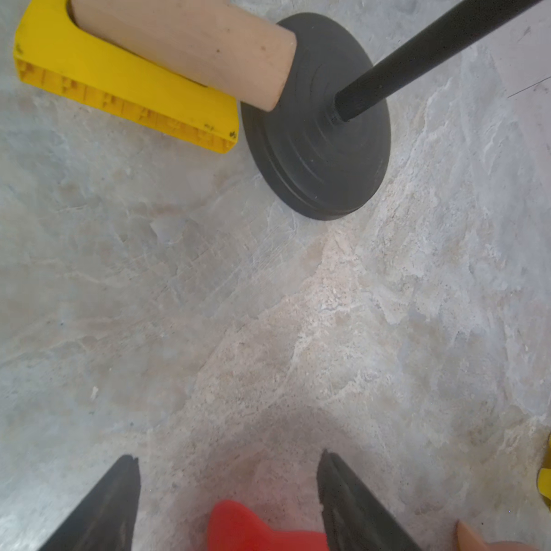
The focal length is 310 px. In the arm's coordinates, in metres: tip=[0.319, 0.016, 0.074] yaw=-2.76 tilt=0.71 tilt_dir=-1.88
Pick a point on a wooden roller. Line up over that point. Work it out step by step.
Wooden roller: pixel (209, 41)
Going straight down, the gripper lands at: (171, 409)
Error right in the picture ≈ 0.002 m
Error up in the picture ≈ 0.146 m
Picture right, in the arm's axes = (cos(yaw), sin(yaw)) = (cos(-2.76), sin(-2.76)) = (-0.928, -0.372)
Picture up, in the arm's axes = (-sin(yaw), cos(yaw)) = (0.372, -0.928)
Move = error right × picture right + error up × picture up = 0.002 × (-0.928, -0.372) + 0.146 × (0.372, -0.928) = (0.052, -0.136) m
Target = tip + move = (0.319, 0.016) + (0.052, -0.136) = (0.371, -0.120) m
Length of the move = √(0.052² + (-0.136)²) = 0.146 m
Lined up before moving (within 0.02 m)? 0.146 ≥ 0.02, so no
